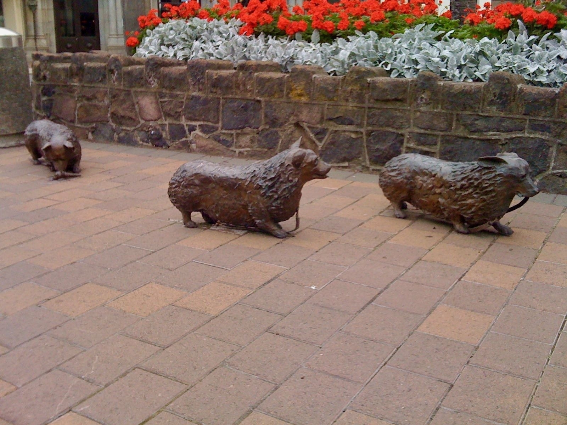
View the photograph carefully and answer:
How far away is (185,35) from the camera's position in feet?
28.3

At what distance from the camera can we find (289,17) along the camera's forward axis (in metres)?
8.73

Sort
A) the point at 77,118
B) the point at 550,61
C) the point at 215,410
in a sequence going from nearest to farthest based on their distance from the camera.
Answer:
the point at 215,410 < the point at 550,61 < the point at 77,118

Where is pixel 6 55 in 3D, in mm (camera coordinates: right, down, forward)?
(-3776, -2145, 8492)

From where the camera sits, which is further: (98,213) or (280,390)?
(98,213)

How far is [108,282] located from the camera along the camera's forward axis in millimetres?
4031

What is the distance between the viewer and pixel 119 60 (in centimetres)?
838

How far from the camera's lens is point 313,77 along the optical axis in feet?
22.9

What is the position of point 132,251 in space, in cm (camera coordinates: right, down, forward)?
(-111, 29, 459)

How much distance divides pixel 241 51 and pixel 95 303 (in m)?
4.91

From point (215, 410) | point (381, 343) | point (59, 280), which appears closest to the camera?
point (215, 410)

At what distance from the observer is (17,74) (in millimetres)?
8703

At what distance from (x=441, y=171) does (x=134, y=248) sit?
8.05 feet

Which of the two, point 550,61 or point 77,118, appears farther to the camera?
point 77,118

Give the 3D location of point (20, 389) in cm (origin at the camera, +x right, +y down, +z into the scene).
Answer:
(-121, 81, 286)

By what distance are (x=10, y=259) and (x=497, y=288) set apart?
335cm

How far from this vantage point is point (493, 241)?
4.84m

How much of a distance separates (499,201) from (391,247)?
0.87m

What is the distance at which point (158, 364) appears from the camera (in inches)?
120

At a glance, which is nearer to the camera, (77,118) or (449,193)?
(449,193)

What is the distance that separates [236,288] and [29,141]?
173 inches

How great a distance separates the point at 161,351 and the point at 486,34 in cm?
605

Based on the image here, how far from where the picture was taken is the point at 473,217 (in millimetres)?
4812
